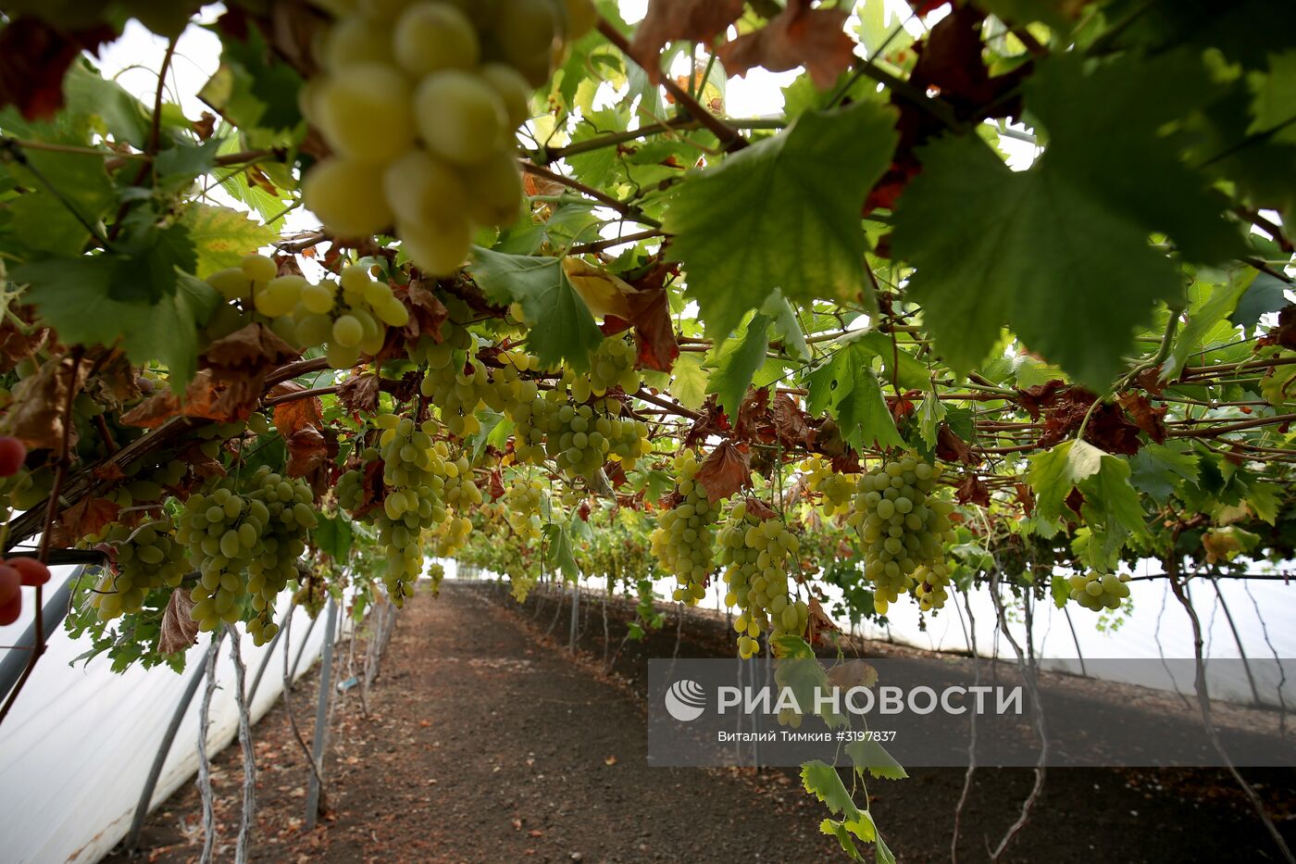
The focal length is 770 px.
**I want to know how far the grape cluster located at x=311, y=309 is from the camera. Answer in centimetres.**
48.9 centimetres

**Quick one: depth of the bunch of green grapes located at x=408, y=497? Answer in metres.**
0.937 metres

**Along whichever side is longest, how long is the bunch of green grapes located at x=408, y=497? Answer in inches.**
8.9 inches

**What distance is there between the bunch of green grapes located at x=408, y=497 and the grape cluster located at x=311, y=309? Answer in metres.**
0.481 metres

